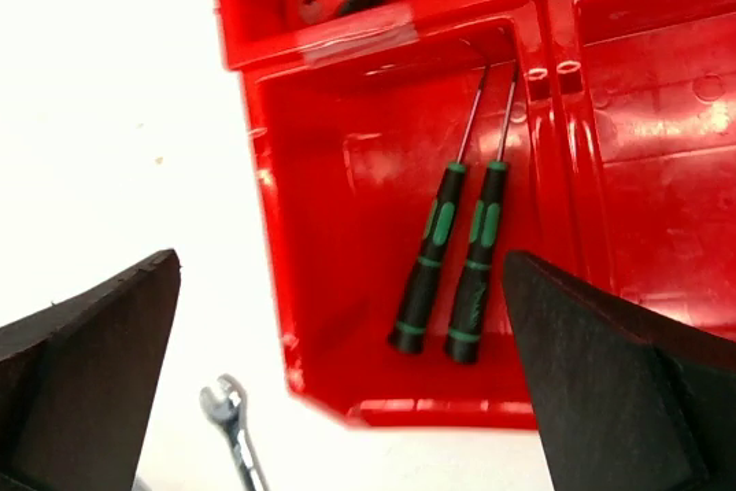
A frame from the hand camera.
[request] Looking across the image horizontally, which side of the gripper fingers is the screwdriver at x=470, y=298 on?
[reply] right
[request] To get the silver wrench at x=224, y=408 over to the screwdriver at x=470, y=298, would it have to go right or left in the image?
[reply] right
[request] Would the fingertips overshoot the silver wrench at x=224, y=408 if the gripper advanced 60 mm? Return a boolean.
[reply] true
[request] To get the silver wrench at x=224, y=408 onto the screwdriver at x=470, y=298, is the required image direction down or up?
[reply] up
